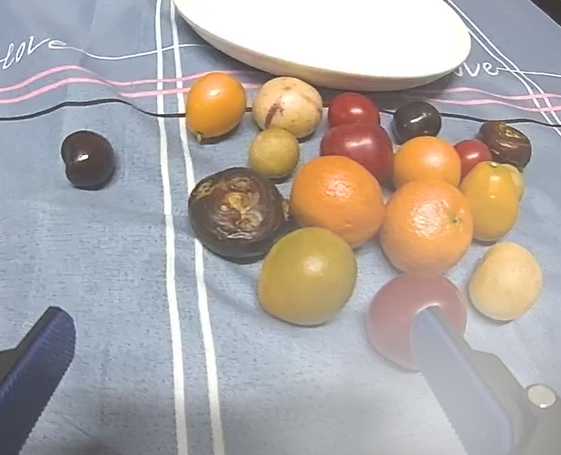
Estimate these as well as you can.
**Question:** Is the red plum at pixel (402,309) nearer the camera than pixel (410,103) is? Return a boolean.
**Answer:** true

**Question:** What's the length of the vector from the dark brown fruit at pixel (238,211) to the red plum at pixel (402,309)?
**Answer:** 81 mm

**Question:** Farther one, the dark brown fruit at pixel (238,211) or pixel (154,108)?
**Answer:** pixel (154,108)

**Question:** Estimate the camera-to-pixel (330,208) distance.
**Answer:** 173 mm

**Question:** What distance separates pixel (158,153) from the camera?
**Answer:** 215 mm

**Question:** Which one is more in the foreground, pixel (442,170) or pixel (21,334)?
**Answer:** pixel (21,334)

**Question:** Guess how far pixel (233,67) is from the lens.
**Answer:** 265 mm

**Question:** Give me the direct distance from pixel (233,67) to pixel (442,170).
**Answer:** 155 mm

